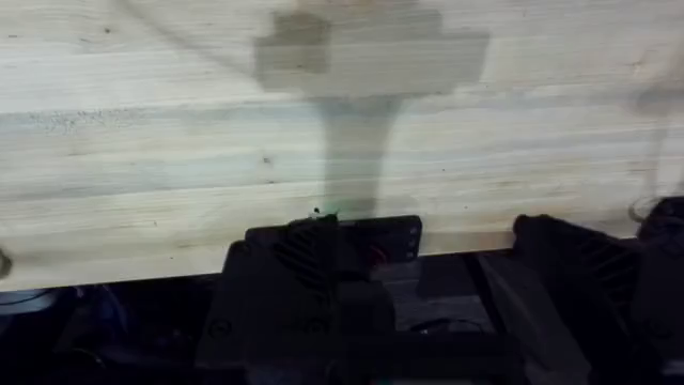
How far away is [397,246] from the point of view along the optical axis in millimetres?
461

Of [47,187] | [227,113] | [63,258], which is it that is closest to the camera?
[227,113]

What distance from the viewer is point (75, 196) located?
38.8 cm

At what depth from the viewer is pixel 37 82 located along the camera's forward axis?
1.032 ft

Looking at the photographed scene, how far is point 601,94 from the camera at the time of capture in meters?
0.37

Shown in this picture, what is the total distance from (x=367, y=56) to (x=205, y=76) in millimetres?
136

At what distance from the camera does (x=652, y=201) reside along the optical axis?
0.47 m

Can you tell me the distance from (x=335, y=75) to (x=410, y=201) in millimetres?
171

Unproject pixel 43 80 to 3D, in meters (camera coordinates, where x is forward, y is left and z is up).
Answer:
(0.314, 0.239, 0.093)

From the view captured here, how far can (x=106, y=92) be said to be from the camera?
12.79 inches

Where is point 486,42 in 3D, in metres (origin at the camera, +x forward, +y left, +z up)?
(0.329, -0.125, 0.130)

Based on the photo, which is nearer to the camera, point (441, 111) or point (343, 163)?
point (441, 111)

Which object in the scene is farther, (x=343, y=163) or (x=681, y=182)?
(x=681, y=182)

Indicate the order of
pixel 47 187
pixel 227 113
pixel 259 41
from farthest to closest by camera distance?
pixel 47 187
pixel 227 113
pixel 259 41

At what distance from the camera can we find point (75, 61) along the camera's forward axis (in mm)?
307

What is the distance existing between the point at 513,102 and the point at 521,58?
4.2 cm

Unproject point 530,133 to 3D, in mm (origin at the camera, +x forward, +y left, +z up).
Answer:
(392, -193, 64)

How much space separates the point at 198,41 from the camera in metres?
0.31

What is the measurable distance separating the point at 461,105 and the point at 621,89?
155mm

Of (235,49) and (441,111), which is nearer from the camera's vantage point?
(235,49)

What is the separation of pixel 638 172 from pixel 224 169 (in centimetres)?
45.6

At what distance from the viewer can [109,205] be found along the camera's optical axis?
0.40m

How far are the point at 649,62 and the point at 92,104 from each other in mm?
496
